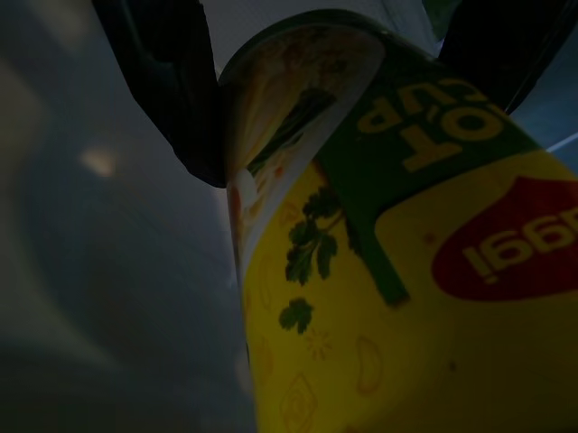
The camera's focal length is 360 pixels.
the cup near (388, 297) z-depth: 59 millimeters
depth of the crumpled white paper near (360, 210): Not found
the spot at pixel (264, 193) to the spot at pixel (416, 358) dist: 38 millimeters
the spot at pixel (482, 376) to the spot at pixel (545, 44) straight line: 58 millimeters
